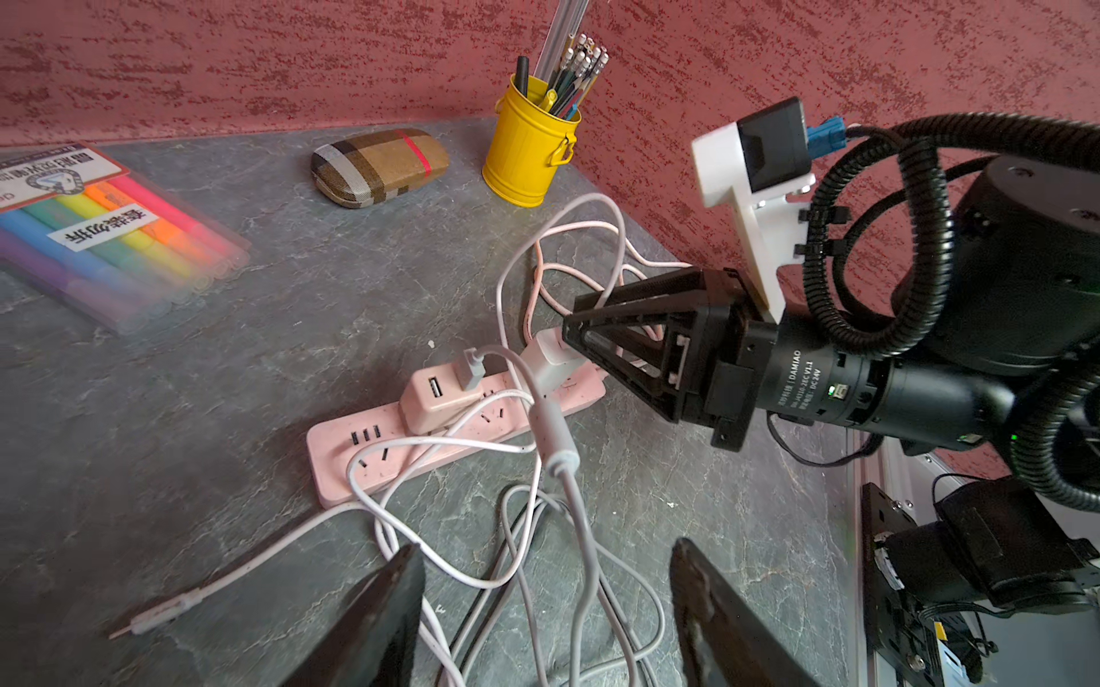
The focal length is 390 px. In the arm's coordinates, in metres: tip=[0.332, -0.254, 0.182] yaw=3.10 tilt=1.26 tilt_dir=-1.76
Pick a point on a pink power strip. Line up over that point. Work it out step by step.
Pink power strip: at (338, 437)
Where the gripper would land: (418, 652)
Offset right in the picture ≈ -0.073 m
Offset up in the picture ≈ 0.090 m
Picture right, in the arm's axes = (cos(yaw), sin(yaw)) = (cos(3.10), sin(3.10)) = (-0.999, 0.042)
Picture up, in the arm's axes = (-sin(yaw), cos(yaw)) = (-0.042, -0.999)
Move = offset right × picture right + offset up × picture up = -0.073 × (-0.999, 0.042) + 0.090 × (-0.042, -0.999) = (0.069, -0.093) m
Target = tip + move = (0.332, -0.254) + (0.069, -0.093) = (0.401, -0.347) m
Distance to move = √(0.069² + (-0.093)²) = 0.116 m
Lined up to begin with (within 0.02 m)? 0.116 ≥ 0.02, so no
